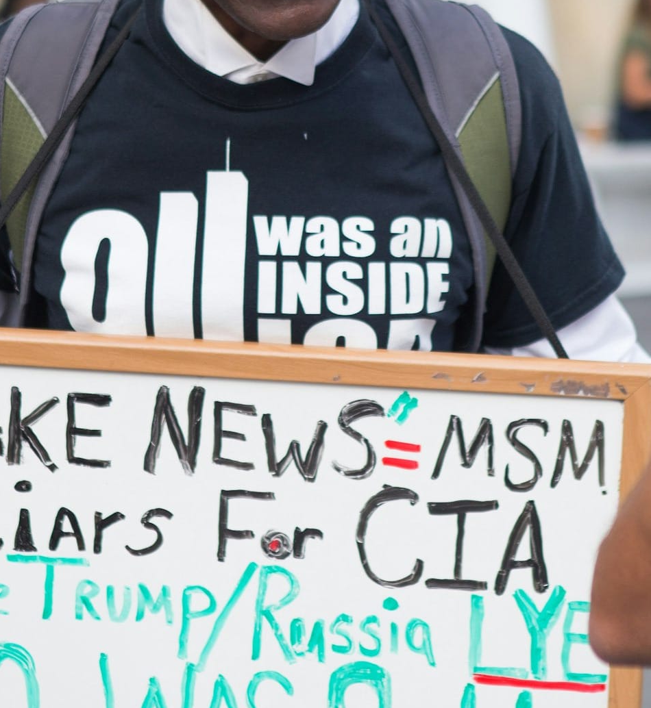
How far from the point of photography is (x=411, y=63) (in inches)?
86.4

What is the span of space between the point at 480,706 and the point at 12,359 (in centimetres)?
57

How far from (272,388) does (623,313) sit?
42 centimetres

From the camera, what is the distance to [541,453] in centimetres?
208

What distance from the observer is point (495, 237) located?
7.00ft

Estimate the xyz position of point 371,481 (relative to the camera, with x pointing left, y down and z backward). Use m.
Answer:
(-0.04, 0.12, -2.08)

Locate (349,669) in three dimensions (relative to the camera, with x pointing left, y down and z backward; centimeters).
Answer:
(-2, 31, -210)

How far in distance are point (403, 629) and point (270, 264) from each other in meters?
0.38

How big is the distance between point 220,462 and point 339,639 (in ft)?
0.70

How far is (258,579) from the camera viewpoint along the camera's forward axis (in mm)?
2092

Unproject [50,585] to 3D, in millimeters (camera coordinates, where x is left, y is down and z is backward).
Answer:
(272, 229, -2103)

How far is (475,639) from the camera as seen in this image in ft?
6.91

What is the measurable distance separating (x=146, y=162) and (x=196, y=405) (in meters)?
0.26

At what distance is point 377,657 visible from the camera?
6.90 feet

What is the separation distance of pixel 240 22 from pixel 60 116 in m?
0.21

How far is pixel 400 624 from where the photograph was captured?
210cm

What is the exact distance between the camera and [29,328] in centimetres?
221

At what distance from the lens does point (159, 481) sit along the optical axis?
2080 mm
